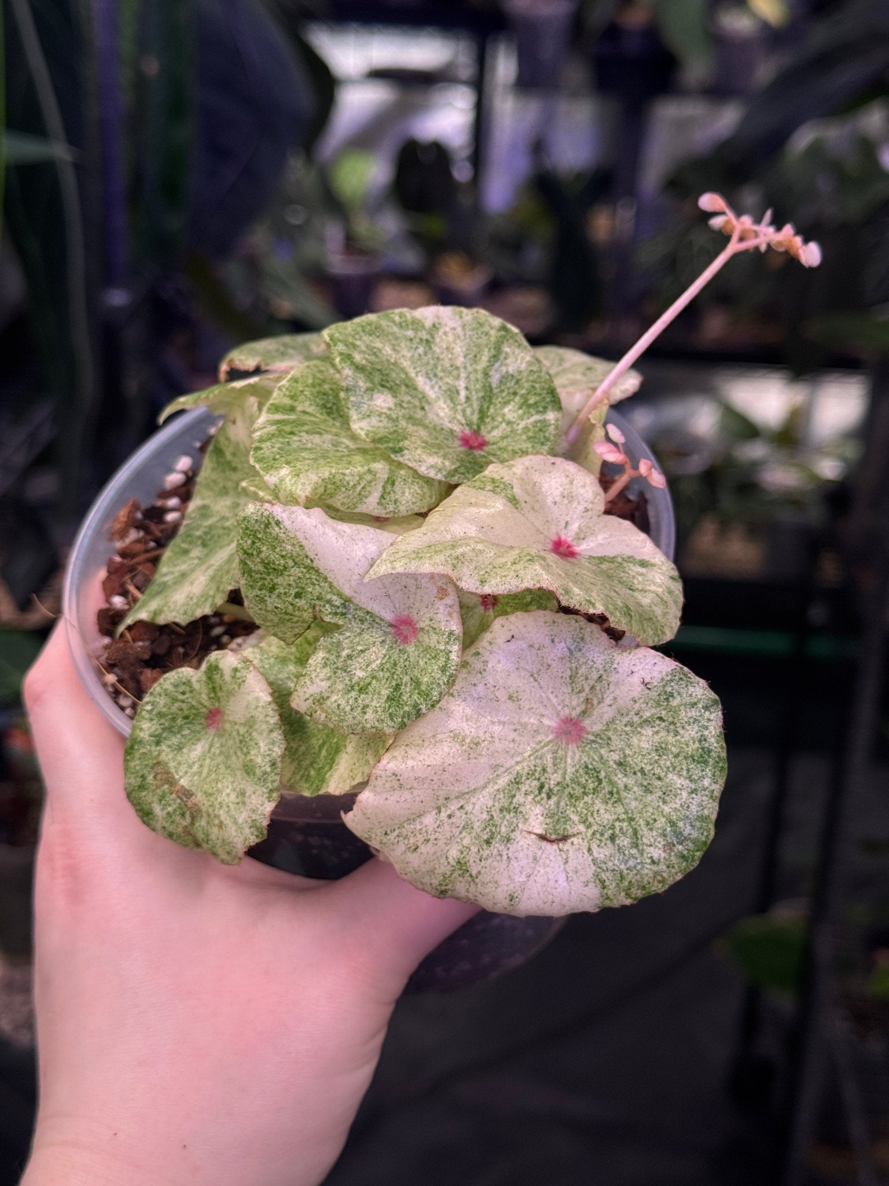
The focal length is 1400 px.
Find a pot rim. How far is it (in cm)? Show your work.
Location: (176, 445)
Opposite edges: (71, 559), (654, 459)
Size in pixels = √((654 − 71)² + (559 − 459)²) = 592 px
True size ≈ 12.9 cm
Depth = focal length × true size ÷ size in pixels = 1400 × 12.9 ÷ 592 = 30.5 cm
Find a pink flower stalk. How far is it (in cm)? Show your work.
Location: (736, 243)
Opposite edges: (565, 442), (770, 210)
Size in pixels = √((770 − 565)² + (442 − 210)²) = 310 px
True size ≈ 5.7 cm
Depth = focal length × true size ÷ size in pixels = 1400 × 5.7 ÷ 310 = 25.7 cm
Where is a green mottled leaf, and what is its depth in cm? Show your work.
Location: (549, 775)
Opposite edges: (353, 828), (720, 728)
Size in pixels = √((720 − 353)² + (828 − 728)²) = 380 px
True size ≈ 6.3 cm
Depth = focal length × true size ÷ size in pixels = 1400 × 6.3 ÷ 380 = 23.2 cm
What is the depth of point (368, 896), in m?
0.268
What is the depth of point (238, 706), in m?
0.242
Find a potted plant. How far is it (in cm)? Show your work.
Location: (409, 622)
Opposite edges: (172, 408), (694, 859)
Size in pixels = √((694 − 172)² + (859 − 408)²) = 690 px
True size ≈ 12.0 cm
Depth = focal length × true size ÷ size in pixels = 1400 × 12.0 ÷ 690 = 24.3 cm
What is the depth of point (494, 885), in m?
0.229
